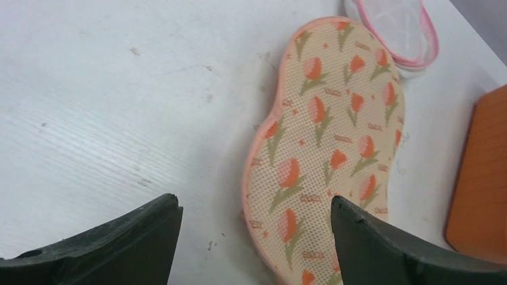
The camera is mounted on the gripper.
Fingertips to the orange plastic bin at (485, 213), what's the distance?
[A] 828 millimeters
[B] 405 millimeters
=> B
